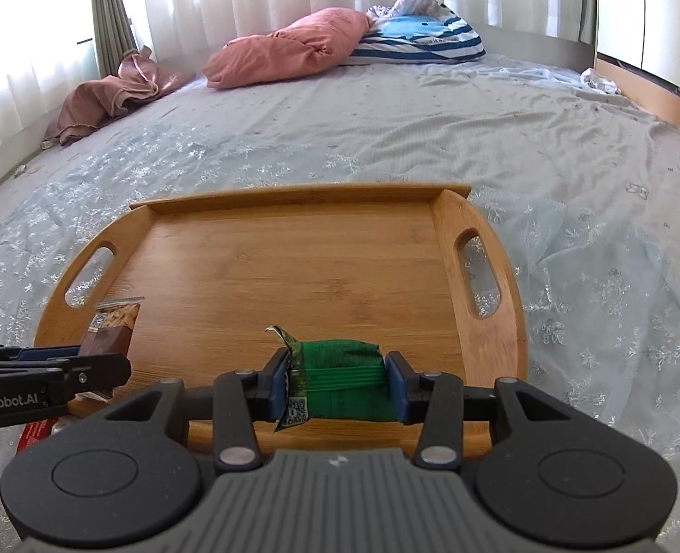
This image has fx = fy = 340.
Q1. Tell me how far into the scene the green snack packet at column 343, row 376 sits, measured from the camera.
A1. I'd estimate 13.2 cm.

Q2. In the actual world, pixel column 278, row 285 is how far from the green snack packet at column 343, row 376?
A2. Close to 13.7 cm.

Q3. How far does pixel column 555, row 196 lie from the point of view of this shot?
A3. The depth is 32.1 cm.

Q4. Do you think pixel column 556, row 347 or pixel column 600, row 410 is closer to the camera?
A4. Pretty sure it's pixel column 600, row 410.

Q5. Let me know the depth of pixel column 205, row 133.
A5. Roughly 57.5 cm from the viewpoint.

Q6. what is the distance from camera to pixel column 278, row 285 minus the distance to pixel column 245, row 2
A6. Roughly -89.4 cm.

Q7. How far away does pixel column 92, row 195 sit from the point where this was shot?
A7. 43.3 cm from the camera.

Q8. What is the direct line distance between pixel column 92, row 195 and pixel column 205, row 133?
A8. Looks like 24.4 cm.

